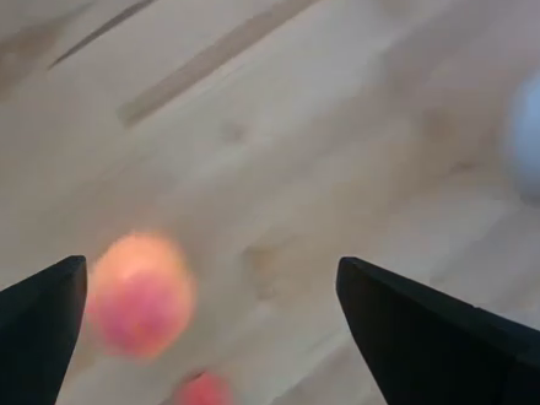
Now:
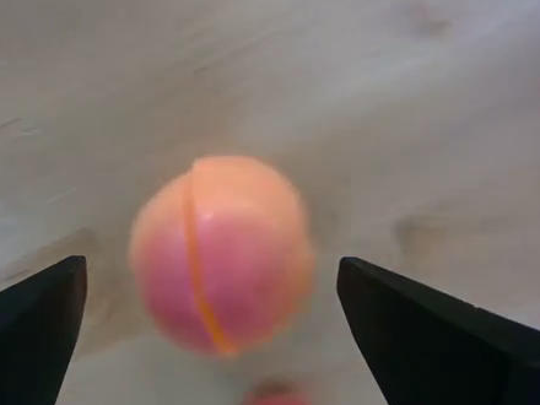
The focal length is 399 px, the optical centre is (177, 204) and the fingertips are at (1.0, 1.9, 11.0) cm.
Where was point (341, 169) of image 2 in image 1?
[202, 224]
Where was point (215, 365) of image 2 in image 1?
[149, 368]
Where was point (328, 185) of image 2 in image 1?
[197, 235]
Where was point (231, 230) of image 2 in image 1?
[138, 281]
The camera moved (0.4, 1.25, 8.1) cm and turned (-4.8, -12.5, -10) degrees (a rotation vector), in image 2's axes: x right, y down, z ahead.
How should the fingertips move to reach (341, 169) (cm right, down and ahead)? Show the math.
In image 1: (202, 224)
Lens distortion: small
With the camera's turn undone = (202, 224) rotated by (4.8, 12.5, 10) degrees = (290, 203)
Shift in x = 290 - 341 = -51 px
Pixels from centre = 290 - 177 = 113 px
Depth = (focal length * move right - pixels from centre * move ahead) / shift = (399 * 0.4 - 113 * 8.1) / (-51) = (159.6 - 915.3) / (-51) = -755.7 / (-51) = 14.8 cm
Right of the camera = (x - centre x) * depth / focal length = (341 - 177) * 14.8 / 399 = 6.1 cm
Down from the camera = (y - centre y) * depth / focal length = (169 - 204) * 14.8 / 399 = -1.3 cm
Offset = (right, down, depth) - fingertips = (6.1, -1.3, 14.8) - (1.0, 1.9, 11.0) = (5.1, -3.2, 3.8) cm
Between the fingers? no
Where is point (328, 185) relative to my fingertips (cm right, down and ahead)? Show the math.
In image 1: (197, 235)
Lens distortion: small
With the camera's turn undone = (197, 235) rotated by (4.8, 12.5, 10) degrees = (283, 213)
Shift in x = 283 - 328 = -45 px
Pixels from centre = 283 - 177 = 106 px
Depth = (focal length * move right - pixels from centre * move ahead) / shift = (399 * 0.4 - 106 * 8.1) / (-45) = (159.6 - 858.6) / (-45) = -699 / (-45) = 15.5 cm
Right of the camera = (x - centre x) * depth / focal length = (328 - 177) * 15.5 / 399 = 5.9 cm
Down from the camera = (y - centre y) * depth / focal length = (185 - 204) * 15.5 / 399 = -0.7 cm
Offset = (right, down, depth) - fingertips = (5.9, -0.7, 15.5) - (1.0, 1.9, 11.0) = (4.9, -2.6, 4.5) cm
Between the fingers? no
